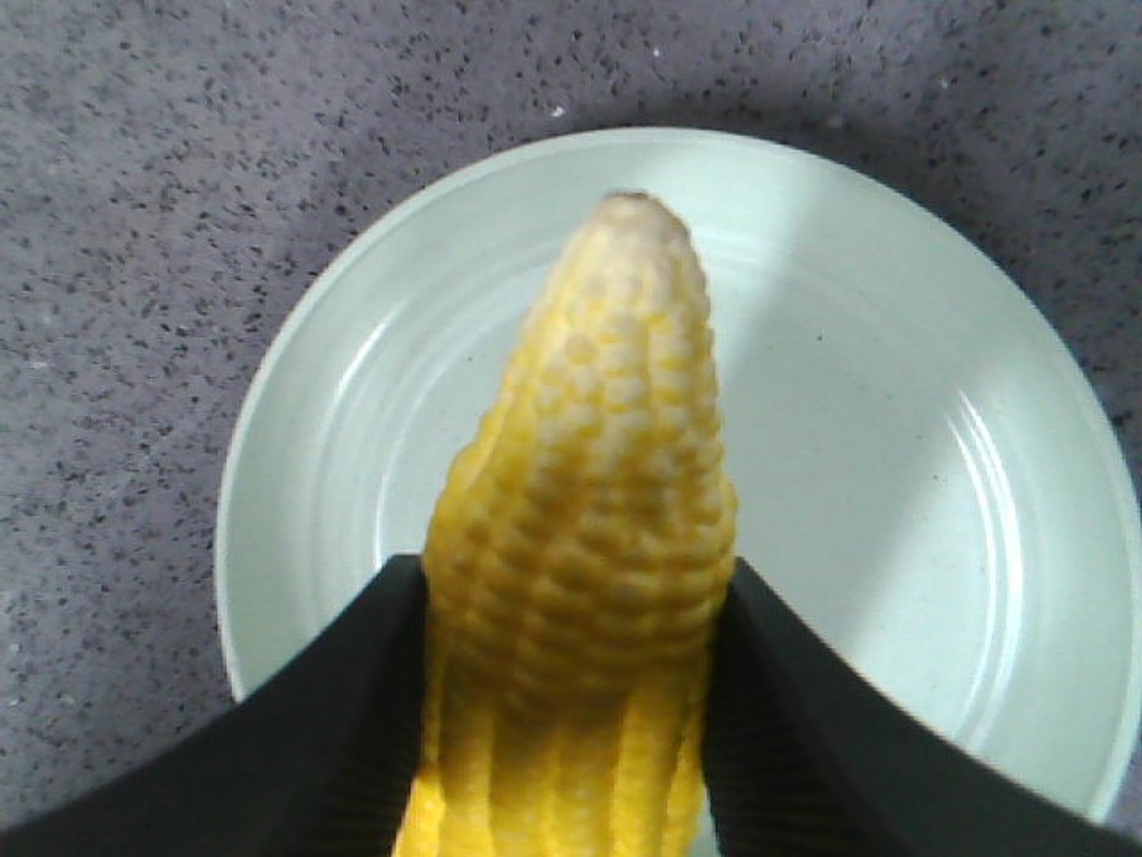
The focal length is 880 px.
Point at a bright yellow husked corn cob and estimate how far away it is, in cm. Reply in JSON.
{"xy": [580, 545], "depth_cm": 9.8}
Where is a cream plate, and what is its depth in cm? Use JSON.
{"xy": [930, 472], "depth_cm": 19.0}
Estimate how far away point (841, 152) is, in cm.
19.8
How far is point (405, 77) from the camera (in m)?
0.22
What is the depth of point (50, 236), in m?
0.25
